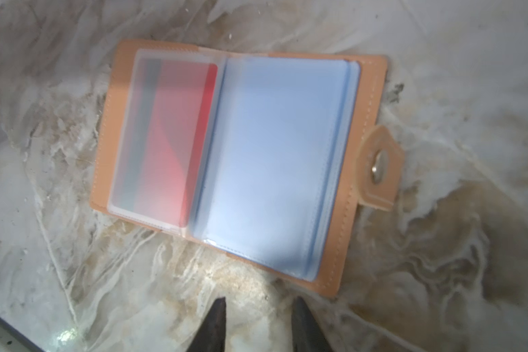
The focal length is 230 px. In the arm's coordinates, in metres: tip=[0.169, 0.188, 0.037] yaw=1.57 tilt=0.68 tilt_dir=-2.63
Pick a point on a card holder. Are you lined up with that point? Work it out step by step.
Card holder: at (244, 151)
Spot straight below the gripper: (276, 293)
Gap right in the image ≈ -0.013 m
Gap up in the image ≈ 0.066 m
Image right, in the arm's axes = (cos(yaw), sin(yaw)) = (cos(1.57), sin(1.57)) = (0.001, 1.000)
Image up, in the arm's axes = (-sin(yaw), cos(yaw)) = (-1.000, 0.001)
Move = gap right × image right + gap up × image up = -0.013 × (0.001, 1.000) + 0.066 × (-1.000, 0.001) = (-0.066, -0.013) m
Target = tip + move = (0.169, 0.188) + (-0.066, -0.013) = (0.103, 0.175) m
Distance to move = √((-0.066)² + (-0.013)²) = 0.067 m
Lined up (within 0.02 m)? 0.067 ≥ 0.02, so no
